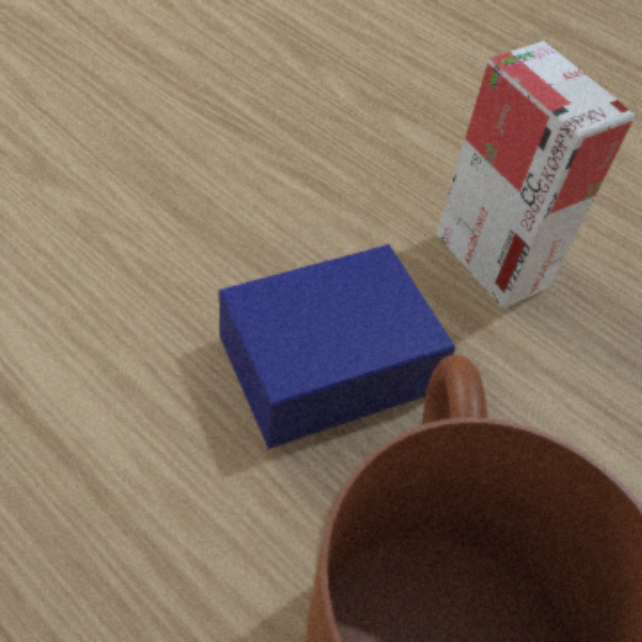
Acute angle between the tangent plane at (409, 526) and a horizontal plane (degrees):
87 degrees
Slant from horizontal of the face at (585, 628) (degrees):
88 degrees
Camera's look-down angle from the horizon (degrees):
52 degrees
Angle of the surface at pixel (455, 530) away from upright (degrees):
3 degrees
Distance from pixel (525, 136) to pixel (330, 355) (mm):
100 mm
